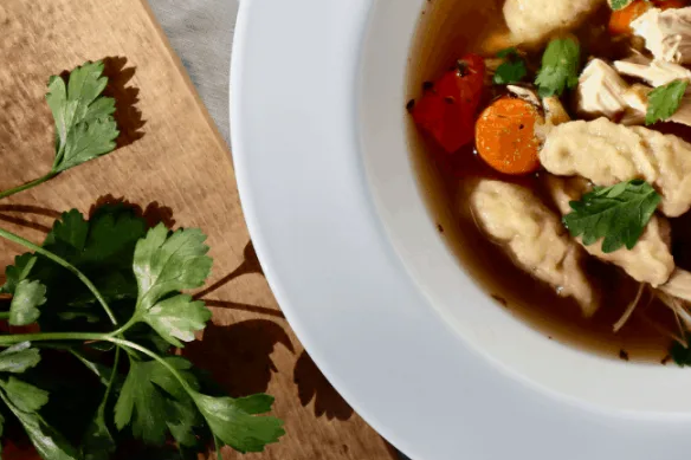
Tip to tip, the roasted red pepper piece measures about three centimetres.
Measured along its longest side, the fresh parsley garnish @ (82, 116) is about three centimetres.
